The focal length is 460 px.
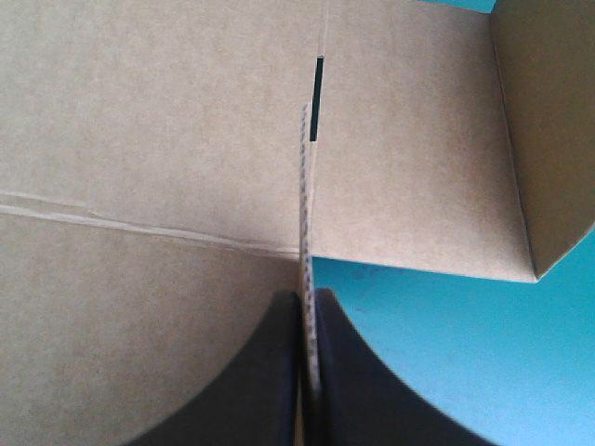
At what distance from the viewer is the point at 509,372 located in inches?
10.94

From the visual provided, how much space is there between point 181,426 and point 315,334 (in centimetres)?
3.6

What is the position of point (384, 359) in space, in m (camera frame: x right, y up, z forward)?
(0.049, -0.087, 0.256)

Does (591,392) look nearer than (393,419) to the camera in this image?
No

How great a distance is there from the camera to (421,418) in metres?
0.066

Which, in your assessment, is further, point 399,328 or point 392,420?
point 399,328

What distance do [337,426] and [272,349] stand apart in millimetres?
26

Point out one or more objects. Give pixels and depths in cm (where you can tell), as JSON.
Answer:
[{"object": "box", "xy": [140, 139]}, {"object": "tabletop", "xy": [418, 353], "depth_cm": 26.3}]

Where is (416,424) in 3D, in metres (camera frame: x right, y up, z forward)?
(0.017, -0.031, 0.064)

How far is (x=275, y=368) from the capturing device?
8.1 cm

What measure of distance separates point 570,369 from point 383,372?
271mm

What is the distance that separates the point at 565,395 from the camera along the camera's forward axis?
282mm

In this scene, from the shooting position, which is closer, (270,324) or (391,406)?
(391,406)

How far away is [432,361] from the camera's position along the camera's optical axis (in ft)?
0.867

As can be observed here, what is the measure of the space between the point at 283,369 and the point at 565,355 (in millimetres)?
281

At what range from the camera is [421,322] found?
0.889ft

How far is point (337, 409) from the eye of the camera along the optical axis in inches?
2.70

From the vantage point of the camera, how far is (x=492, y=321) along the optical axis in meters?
0.287
